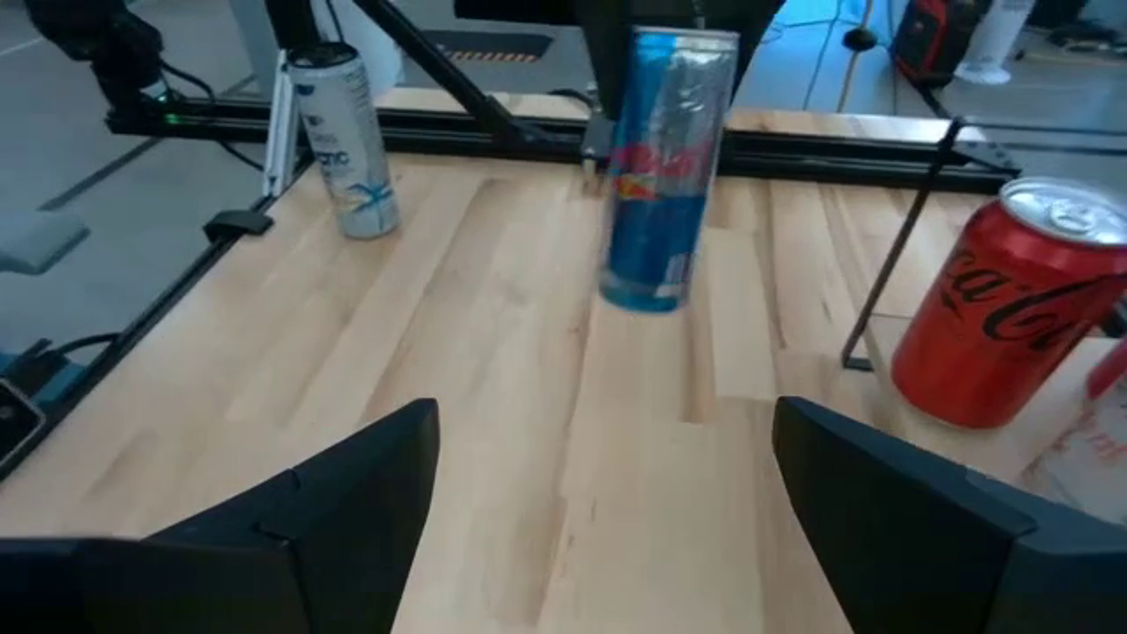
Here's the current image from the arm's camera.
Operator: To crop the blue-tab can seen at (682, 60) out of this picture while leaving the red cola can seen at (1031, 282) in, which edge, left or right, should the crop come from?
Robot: left
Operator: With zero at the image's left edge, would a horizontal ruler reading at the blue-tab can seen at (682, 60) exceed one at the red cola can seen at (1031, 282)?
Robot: no
